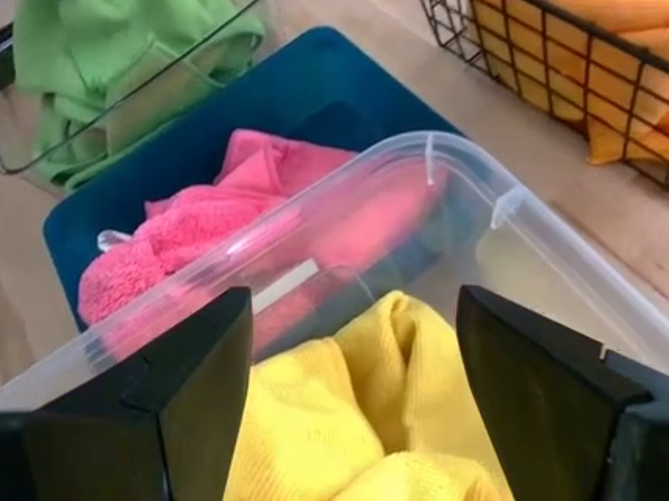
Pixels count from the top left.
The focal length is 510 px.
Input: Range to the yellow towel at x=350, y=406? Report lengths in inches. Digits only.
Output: 9.0
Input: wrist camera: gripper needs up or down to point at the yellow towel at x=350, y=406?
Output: down
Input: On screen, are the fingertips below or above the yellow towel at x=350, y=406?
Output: above
